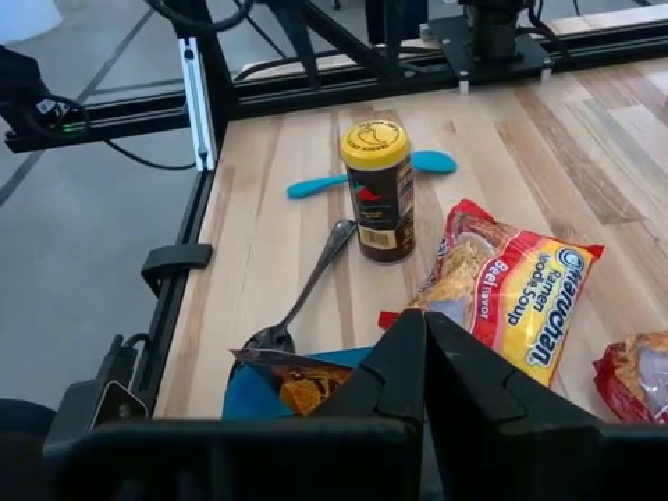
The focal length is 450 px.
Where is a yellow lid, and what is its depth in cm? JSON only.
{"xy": [375, 145], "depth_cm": 31.5}
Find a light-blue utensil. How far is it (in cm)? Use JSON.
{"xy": [433, 162], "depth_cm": 46.3}
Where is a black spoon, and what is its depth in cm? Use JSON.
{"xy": [273, 338], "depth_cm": 31.6}
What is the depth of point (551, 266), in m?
0.31
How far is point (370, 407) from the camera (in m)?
0.06
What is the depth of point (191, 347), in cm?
34.3
